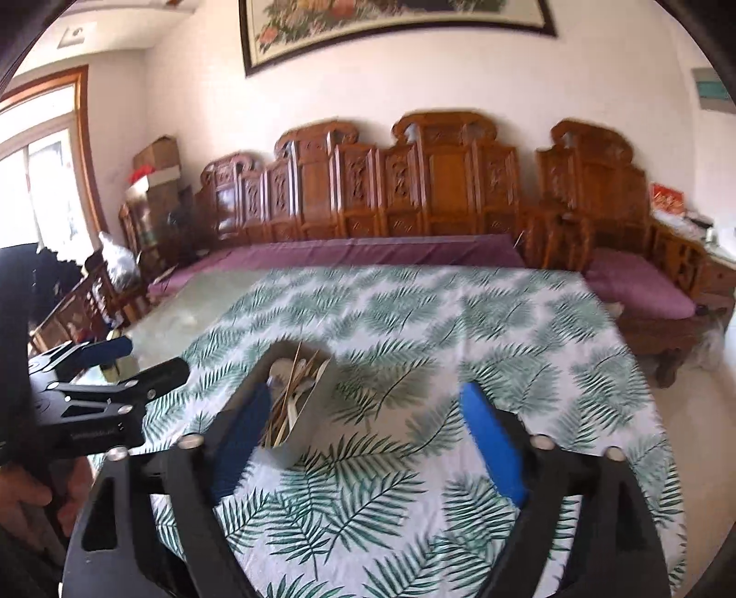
Query: How far do you reckon point 311,257 is from the cloth @ 459,322?
Result: ~0.91 m
Query: Between point 366,114 and point 463,98, what's closest to the camera?
Result: Point 463,98
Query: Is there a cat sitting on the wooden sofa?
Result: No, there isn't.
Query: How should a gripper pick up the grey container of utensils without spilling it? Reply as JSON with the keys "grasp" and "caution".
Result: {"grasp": "hold it firmly by its opposite sides", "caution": "keep it level so the utensils don't fall out"}
Query: Need depth of point 366,412 from the camera.
Result: ~0.39 m
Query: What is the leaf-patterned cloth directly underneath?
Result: The leaf-patterned cloth is under a grey container holding utensils.
Query: Compared with the tray @ 312,414, is the cloth @ 459,322 closer to the camera? (Y/N)
Result: N
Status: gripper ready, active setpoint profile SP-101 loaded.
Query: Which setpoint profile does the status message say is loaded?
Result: SP-101
